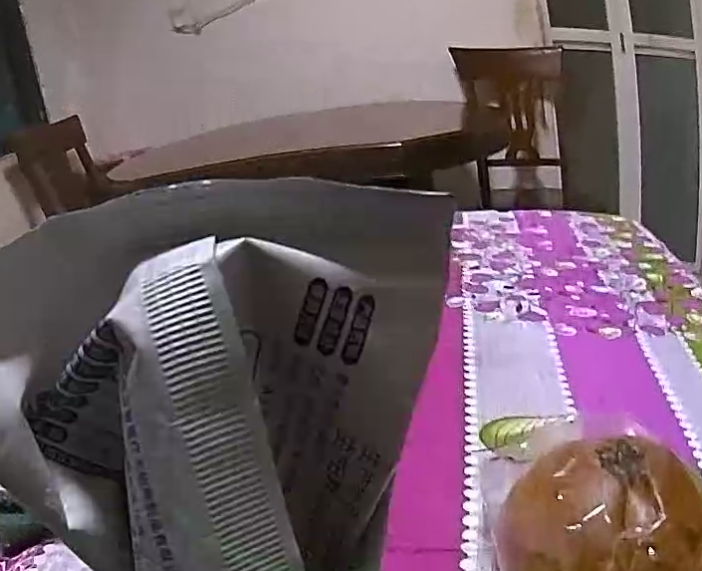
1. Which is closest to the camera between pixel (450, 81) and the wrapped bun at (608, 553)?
the wrapped bun at (608, 553)
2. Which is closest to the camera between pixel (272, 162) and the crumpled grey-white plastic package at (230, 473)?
the crumpled grey-white plastic package at (230, 473)
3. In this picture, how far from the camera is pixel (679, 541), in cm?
16.8 cm
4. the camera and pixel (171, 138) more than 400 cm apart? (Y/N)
N
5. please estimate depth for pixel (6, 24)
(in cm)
217.6 cm
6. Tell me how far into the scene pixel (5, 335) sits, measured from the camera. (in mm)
77 mm
